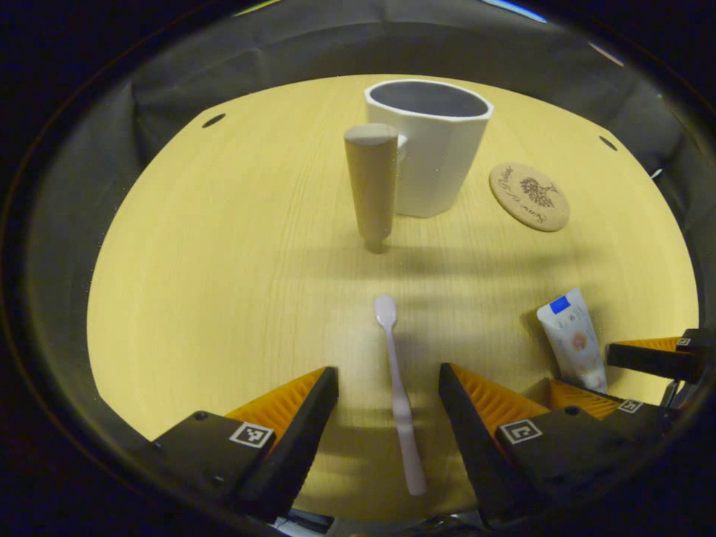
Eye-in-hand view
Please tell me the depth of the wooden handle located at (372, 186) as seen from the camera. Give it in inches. 3.9 inches
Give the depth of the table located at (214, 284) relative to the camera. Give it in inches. 6.7 inches
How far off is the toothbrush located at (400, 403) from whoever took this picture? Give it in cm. 12.0 centimeters
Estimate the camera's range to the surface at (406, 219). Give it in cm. 17.5 centimeters
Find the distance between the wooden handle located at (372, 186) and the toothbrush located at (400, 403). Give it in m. 0.136 meters
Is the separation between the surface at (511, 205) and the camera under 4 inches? no
